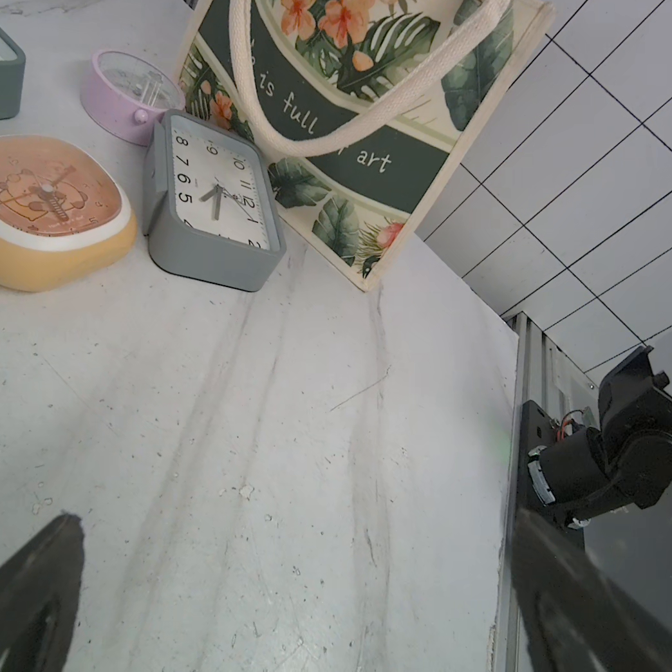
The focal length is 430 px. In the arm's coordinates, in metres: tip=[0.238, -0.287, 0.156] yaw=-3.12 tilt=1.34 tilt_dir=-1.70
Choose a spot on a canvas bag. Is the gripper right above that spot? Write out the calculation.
Canvas bag: pixel (382, 67)
Going straight down, the gripper lands at: (105, 653)
Offset right in the picture ≈ 0.064 m
Offset up in the picture ≈ 0.306 m
Picture right, in the arm's axes = (cos(yaw), sin(yaw)) = (cos(-3.12), sin(-3.12)) = (-1.000, -0.022)
Picture up, in the arm's axes = (-sin(yaw), cos(yaw)) = (0.022, -1.000)
Move = offset right · picture right + offset up · picture up = 0.064 · (-1.000, -0.022) + 0.306 · (0.022, -1.000) = (-0.057, -0.307) m
Target = tip + move = (0.238, -0.287) + (-0.057, -0.307) = (0.181, -0.594) m
Length of the move = √((-0.057)² + (-0.307)²) = 0.312 m
Lined up (within 0.02 m)? 0.312 ≥ 0.02, so no
